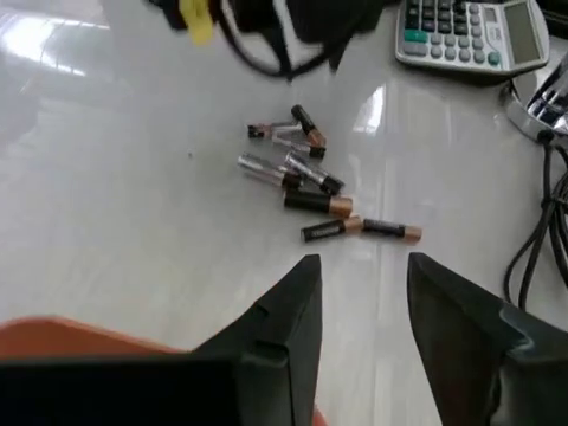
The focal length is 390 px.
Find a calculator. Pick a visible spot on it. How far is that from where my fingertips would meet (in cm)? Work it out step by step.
Where the fingertips would meet: pixel (364, 279), depth: about 10.9 cm
Calculator: pixel (479, 39), depth: about 38.9 cm
Ahead = object depth - fingertip depth = 38.9 - 10.9 = 28.0 cm
Right of the fingertips: about 14.4 cm
Down from the fingertips: about -19.4 cm
Distance = sqrt(ahead^2 + right^2 + down^2) = sqrt(28.0^2 + 14.4^2 + (-19.4)^2) = 37.0 cm
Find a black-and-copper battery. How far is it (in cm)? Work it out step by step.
Position in the image: (348, 225)
Opposite edges: (302, 234), (361, 223)
Span in pixels = sqrt((361 - 302)^2 + (234 - 223)^2) = 60 px
Physical span: about 4.2 cm
Depth = focal length * physical span / span in pixels = 390 * 4.2 / 60 = 27.3 cm
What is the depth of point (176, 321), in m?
0.223
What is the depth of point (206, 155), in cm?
28.7
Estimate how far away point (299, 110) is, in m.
0.316
